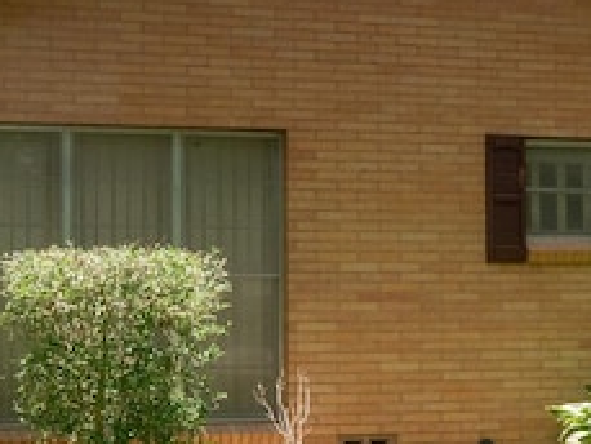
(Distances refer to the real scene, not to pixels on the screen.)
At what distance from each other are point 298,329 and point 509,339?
5.58 feet

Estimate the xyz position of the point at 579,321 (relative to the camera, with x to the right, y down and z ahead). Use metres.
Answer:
(2.10, 0.74, 9.99)

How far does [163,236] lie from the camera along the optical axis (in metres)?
8.79

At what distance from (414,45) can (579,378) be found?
280cm

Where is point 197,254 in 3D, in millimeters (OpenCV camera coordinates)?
(-649, 214, 8361)

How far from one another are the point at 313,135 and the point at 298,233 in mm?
716

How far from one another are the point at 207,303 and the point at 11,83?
200 centimetres

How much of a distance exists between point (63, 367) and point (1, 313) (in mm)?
764

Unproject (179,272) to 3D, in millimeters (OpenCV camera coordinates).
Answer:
(-719, 312, 7821)

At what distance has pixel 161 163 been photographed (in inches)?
348

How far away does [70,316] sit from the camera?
7.58 m

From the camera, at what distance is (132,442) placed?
8073 mm

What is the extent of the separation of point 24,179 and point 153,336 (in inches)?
60.6

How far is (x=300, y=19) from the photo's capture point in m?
9.15

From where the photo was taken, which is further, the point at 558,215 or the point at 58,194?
the point at 558,215

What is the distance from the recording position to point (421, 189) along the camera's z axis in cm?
947

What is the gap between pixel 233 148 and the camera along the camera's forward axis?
9.06m

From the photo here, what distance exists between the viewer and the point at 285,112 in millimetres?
9066

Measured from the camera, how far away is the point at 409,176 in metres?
9.44
